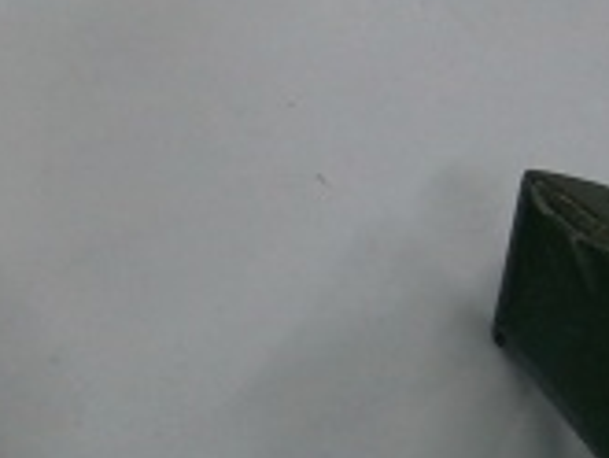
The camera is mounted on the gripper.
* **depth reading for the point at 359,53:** 12.8 centimetres.
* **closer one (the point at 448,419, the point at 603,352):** The point at 603,352.
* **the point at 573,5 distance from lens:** 14.1 centimetres.
